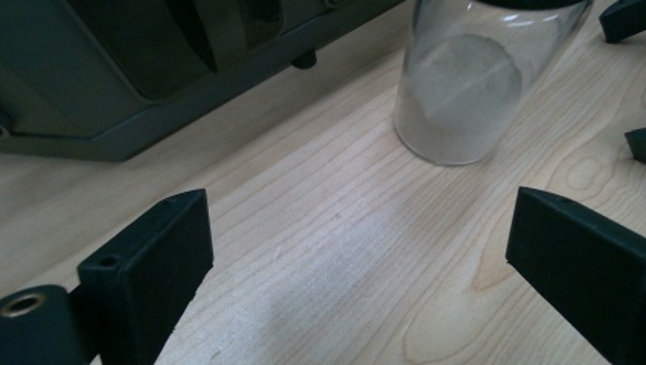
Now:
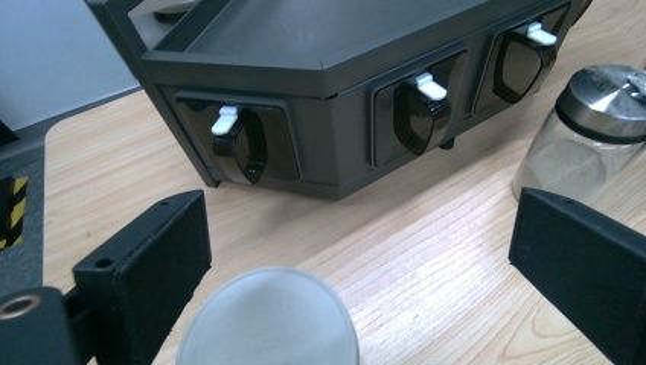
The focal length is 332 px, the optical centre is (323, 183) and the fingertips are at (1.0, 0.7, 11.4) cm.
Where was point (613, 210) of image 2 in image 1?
[532, 143]
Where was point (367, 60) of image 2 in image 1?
out of view
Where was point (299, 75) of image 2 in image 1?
out of view
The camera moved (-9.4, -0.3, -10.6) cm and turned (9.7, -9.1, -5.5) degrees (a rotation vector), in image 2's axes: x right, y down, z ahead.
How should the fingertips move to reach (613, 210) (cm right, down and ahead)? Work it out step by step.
Match in image 1: (532, 143)
Lens distortion: small
Corrected for the turn = (532, 143) rotated by (-9.7, 9.1, 5.5) degrees = (615, 223)
Shift in y = 223 - 210 = 13 px
Pixels from centre = 223 - 183 = 40 px
Depth = (focal length * move down - pixels from centre * move ahead) / shift = (332 * (-0.3) - 40 * (-10.6)) / 13 = (-99.6 - (-424)) / 13 = 324.4 / 13 = 25.0 cm
Right of the camera: about 22.1 cm
Down from the camera: about 2.1 cm
Offset = (right, down, depth) - fingertips = (22.1, 2.1, 25.0) - (1.0, 0.7, 11.4) = (21.1, 1.4, 13.6) cm
Would closing now pinch that exact spot? no
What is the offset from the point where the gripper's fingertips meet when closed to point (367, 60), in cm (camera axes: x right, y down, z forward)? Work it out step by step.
Match in image 1: out of view, so can't triangulate
Depth by eye: about 20.3 cm
Right of the camera = (x - centre x) * depth / focal length = (367 - 323) * 20.3 / 332 = 2.7 cm
Down from the camera = (y - centre y) * depth / focal length = (60 - 183) * 20.3 / 332 = -7.5 cm
Offset = (right, down, depth) - fingertips = (2.7, -7.5, 20.3) - (1.0, 0.7, 11.4) = (1.7, -8.2, 8.9) cm
Would closing now pinch that exact spot? no
